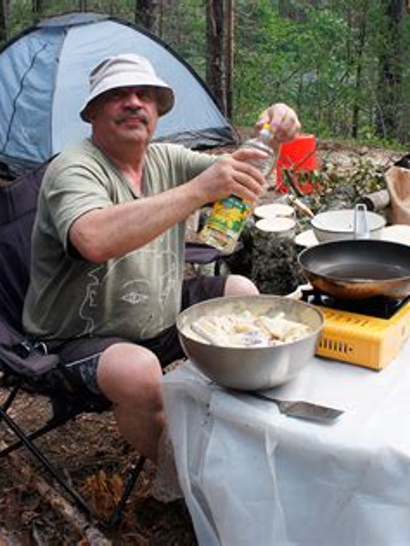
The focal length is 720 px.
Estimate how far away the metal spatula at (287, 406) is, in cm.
145.7
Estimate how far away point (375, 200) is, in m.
4.48
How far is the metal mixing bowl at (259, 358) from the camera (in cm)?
150.2
